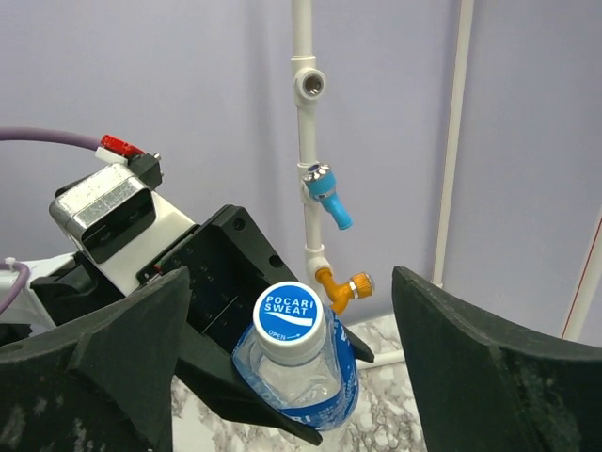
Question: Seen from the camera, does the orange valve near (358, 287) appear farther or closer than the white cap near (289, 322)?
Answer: Farther

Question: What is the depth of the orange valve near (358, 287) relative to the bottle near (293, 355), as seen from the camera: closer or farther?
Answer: Farther

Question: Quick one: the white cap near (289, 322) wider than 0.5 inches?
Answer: Yes

